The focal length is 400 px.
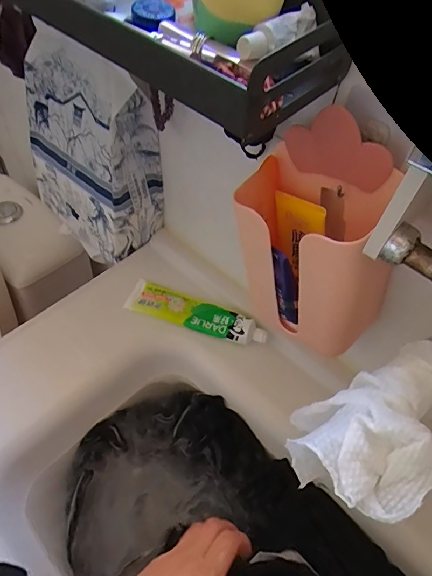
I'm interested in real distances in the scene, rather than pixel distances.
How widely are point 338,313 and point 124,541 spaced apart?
35.3 cm

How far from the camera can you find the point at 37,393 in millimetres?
505

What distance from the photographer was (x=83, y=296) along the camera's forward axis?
0.58 meters

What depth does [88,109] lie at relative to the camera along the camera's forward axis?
1.731 feet

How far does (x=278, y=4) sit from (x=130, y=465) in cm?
50.5

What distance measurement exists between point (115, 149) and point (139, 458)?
39.4 cm

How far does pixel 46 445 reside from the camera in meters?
0.49

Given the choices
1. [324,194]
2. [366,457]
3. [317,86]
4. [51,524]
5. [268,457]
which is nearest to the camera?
[366,457]

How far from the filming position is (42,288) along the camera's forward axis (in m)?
0.82

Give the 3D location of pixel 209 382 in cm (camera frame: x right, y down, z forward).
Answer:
(-0.9, 13.6, 57.9)

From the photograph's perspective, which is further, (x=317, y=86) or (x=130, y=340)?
(x=130, y=340)

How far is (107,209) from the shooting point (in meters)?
0.56

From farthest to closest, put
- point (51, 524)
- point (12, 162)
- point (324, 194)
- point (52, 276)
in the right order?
1. point (12, 162)
2. point (52, 276)
3. point (51, 524)
4. point (324, 194)

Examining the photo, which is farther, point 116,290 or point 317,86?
point 116,290

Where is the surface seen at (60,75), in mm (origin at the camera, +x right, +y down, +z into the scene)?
(-211, -288, 544)

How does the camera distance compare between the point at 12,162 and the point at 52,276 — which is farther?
the point at 12,162

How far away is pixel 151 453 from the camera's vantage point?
51.3cm

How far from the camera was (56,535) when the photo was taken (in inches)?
17.87

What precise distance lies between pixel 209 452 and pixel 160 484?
0.07 metres

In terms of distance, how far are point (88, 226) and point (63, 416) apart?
29.3 centimetres

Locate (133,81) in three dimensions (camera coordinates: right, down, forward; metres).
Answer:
(-0.096, -0.239, 0.464)

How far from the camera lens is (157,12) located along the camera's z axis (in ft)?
1.01

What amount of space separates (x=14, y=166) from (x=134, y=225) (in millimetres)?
718
